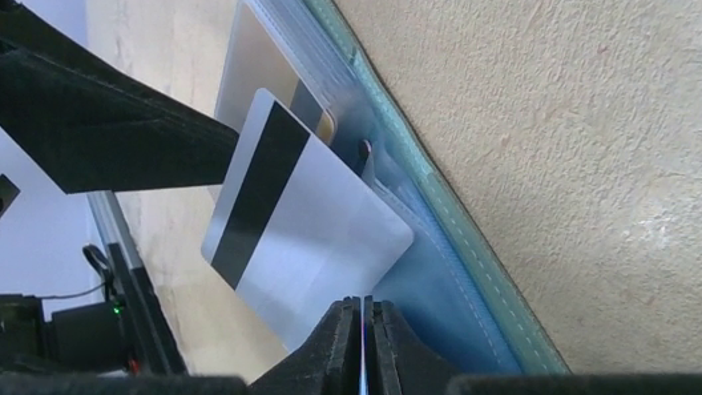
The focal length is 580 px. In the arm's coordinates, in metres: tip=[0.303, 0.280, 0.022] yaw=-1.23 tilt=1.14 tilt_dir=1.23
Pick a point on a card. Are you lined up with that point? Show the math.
Card: pixel (309, 238)
Spot straight below the gripper: (409, 311)
Offset right in the picture ≈ -0.019 m
Offset up in the picture ≈ 0.018 m
Picture right, in the arm's axes = (cos(yaw), sin(yaw)) = (cos(-1.23), sin(-1.23)) = (0.334, -0.942)
Picture up, in the arm's axes = (-sin(yaw), cos(yaw)) = (0.942, 0.334)
Move = offset right × picture right + offset up × picture up = -0.019 × (0.334, -0.942) + 0.018 × (0.942, 0.334) = (0.011, 0.024) m
New position = tip + move = (0.303, 0.280) + (0.011, 0.024) = (0.314, 0.304) m
Distance to move = √(0.011² + 0.024²) = 0.026 m
Lined up (within 0.02 m)? 0.026 ≥ 0.02, so no
